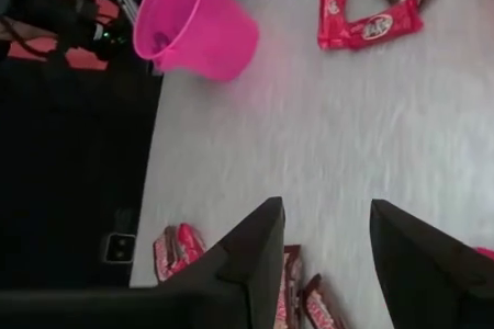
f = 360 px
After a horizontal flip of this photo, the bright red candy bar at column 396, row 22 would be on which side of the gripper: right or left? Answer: left
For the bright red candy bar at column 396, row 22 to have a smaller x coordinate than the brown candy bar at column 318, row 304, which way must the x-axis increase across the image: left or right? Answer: left
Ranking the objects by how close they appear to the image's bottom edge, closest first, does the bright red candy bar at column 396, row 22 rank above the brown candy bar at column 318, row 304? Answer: no
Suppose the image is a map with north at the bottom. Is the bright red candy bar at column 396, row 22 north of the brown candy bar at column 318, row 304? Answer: no
